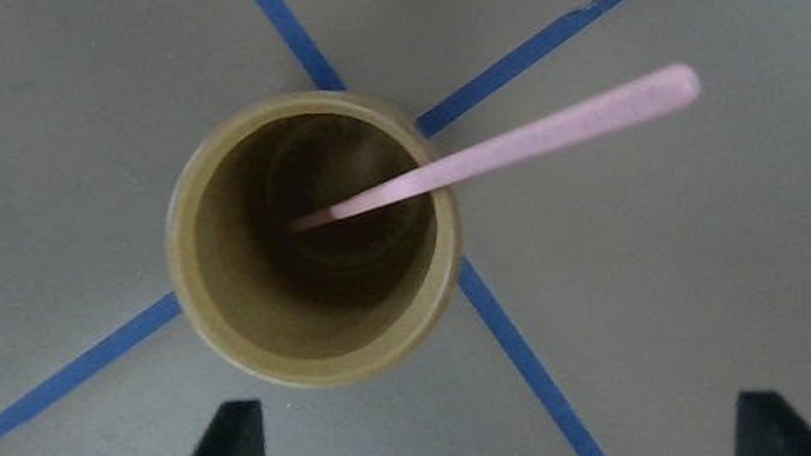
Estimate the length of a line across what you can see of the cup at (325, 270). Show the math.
Physical size ≈ 8.2 cm
Edge pixels: (252, 109), (373, 373)
Size in pixels = √((373 - 252)² + (373 - 109)²) = 290 px
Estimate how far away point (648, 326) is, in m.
0.353
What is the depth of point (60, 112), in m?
0.336
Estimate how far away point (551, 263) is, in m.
0.349
